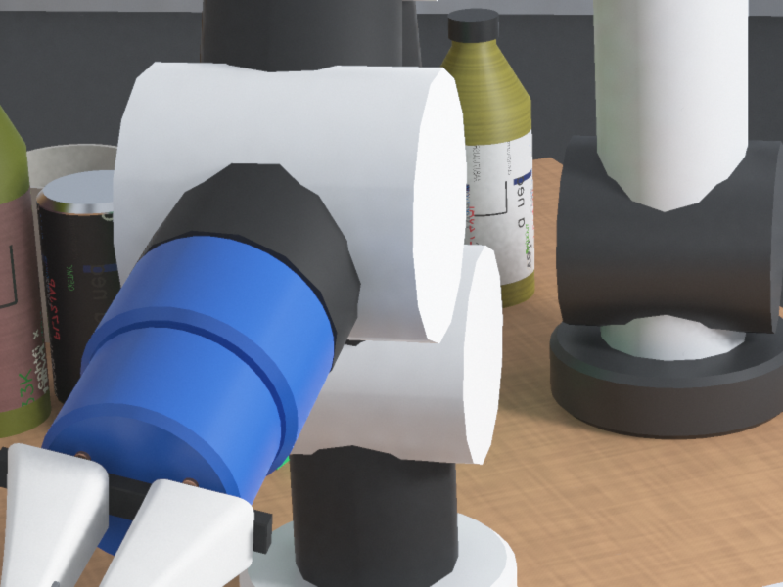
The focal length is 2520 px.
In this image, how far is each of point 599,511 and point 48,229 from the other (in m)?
0.336

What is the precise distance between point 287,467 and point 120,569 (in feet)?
1.943

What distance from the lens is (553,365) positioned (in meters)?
1.357

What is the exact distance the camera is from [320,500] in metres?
1.083

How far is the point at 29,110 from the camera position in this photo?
435.7 cm

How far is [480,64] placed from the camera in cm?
146.5

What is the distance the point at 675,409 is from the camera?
1.307 m

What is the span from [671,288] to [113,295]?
0.298 metres

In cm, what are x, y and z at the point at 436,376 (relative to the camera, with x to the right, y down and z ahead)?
(1.8, 3.4, 103.6)

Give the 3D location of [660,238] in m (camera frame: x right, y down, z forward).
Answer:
(0.138, -0.028, 1.295)

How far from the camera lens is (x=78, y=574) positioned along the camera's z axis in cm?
73.8

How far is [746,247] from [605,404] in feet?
0.370

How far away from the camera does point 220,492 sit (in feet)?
2.441

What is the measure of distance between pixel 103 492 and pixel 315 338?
0.298ft

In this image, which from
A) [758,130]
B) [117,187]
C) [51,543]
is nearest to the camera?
[51,543]

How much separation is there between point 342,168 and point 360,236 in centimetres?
2.3

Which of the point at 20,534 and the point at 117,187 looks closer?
the point at 20,534

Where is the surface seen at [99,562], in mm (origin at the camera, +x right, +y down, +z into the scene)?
(-140, 129, 1211)

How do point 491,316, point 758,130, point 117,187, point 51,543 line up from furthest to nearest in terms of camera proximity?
point 758,130
point 491,316
point 117,187
point 51,543

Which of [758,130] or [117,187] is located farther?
[758,130]

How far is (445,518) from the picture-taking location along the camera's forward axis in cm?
109.8

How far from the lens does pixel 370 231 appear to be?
2.695 feet
